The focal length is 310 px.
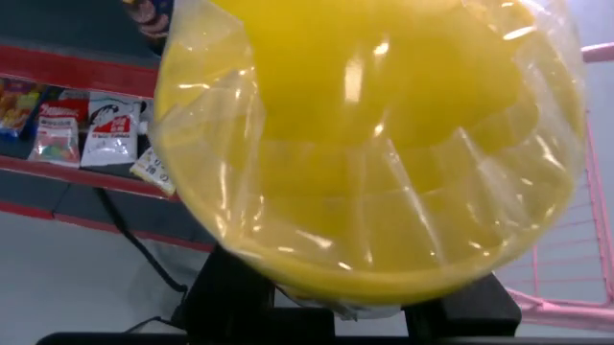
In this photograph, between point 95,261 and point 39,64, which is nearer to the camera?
point 39,64

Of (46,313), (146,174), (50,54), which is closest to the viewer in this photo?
(50,54)

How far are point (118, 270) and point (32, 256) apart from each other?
33.2cm

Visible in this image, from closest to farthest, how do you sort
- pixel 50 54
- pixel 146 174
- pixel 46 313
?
pixel 50 54 → pixel 146 174 → pixel 46 313

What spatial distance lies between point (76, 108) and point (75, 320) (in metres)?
0.761

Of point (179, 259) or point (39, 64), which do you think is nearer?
point (39, 64)

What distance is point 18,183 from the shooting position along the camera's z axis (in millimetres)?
1165

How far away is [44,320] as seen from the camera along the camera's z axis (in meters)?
1.072

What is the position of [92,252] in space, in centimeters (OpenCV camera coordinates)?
(-78.0, 29.1, 114.1)

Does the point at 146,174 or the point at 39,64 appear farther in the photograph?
the point at 146,174

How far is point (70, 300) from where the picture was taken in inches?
42.95

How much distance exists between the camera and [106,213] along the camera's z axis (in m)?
1.122

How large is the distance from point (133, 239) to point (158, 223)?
12.0cm

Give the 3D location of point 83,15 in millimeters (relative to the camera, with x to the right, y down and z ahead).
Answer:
(-267, -188, 375)

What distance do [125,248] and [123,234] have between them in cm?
5.9

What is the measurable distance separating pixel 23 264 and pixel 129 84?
1.207m

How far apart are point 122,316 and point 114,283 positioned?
4.65 inches

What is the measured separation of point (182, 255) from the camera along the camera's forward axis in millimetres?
1126

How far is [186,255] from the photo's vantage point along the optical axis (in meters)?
1.125

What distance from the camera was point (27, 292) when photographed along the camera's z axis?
1.102 m

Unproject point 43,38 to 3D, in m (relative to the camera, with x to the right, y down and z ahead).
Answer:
(-0.297, -0.151, 0.354)

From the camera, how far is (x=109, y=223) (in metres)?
1.111

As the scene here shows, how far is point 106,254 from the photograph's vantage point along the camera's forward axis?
1137 millimetres
